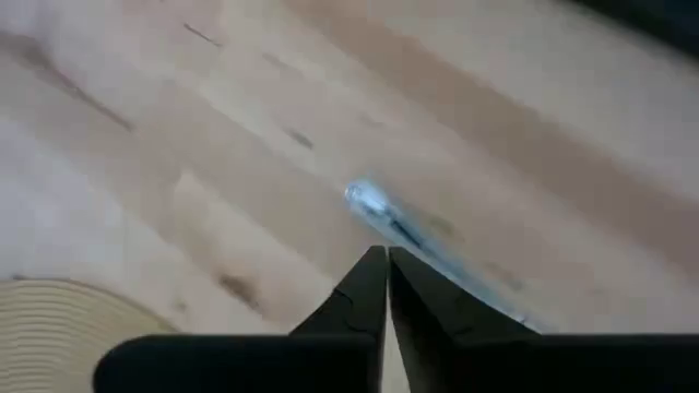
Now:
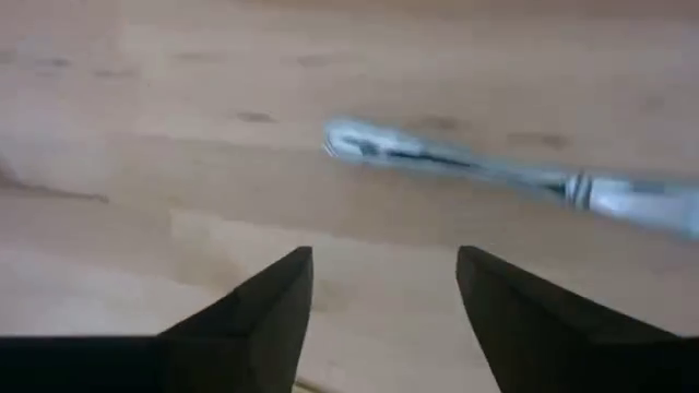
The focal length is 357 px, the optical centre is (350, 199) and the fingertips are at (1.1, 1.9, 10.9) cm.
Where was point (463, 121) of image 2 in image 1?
[456, 228]
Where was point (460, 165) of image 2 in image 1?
[429, 255]
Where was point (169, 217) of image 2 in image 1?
[178, 175]
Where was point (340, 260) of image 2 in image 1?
[292, 273]
